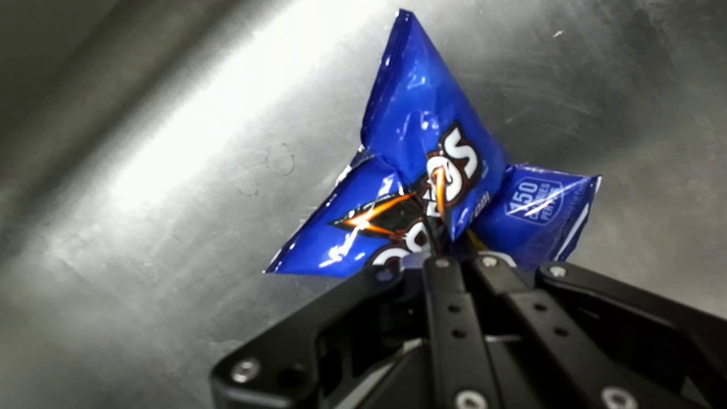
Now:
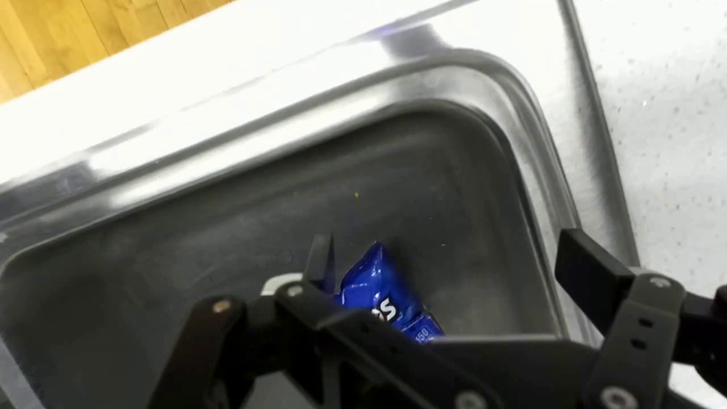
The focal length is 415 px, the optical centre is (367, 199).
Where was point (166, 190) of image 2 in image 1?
out of view
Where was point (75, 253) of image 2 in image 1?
out of view
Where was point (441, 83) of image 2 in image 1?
out of view
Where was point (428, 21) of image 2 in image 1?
out of view
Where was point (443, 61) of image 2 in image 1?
out of view
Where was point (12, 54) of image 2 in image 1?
out of view
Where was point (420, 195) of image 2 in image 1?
out of view
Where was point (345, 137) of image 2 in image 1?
out of view
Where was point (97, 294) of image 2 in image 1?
out of view
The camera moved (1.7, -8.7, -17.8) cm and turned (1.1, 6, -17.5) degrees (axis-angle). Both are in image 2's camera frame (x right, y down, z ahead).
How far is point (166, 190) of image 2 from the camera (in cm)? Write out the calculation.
Match in image 1: out of view, so can't triangulate
Estimated depth ≈ 25.2 cm
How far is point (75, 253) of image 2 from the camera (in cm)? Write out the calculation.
Match in image 1: out of view, so can't triangulate
Estimated depth ≈ 33.6 cm
